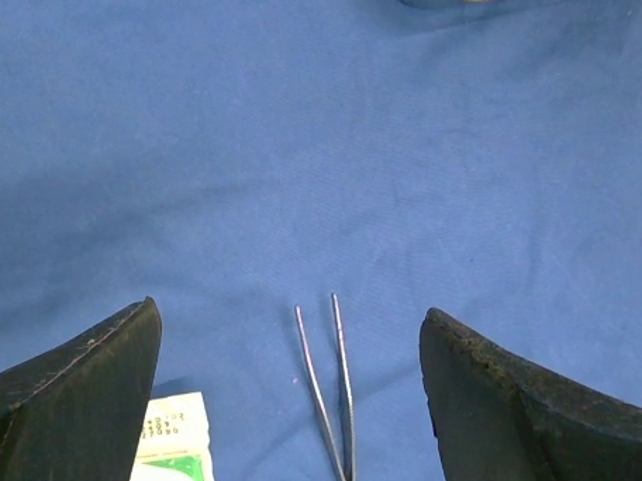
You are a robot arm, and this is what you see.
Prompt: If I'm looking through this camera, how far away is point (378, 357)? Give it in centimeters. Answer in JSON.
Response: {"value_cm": 28.3}

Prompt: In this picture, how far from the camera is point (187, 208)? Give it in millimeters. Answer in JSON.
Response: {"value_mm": 237}

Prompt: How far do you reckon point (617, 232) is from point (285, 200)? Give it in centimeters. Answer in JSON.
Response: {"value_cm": 21.0}

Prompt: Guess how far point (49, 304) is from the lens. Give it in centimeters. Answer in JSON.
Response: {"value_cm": 22.1}

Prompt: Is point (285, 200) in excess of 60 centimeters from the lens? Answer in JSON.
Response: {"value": false}

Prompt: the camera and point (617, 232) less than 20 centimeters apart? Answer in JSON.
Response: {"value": false}

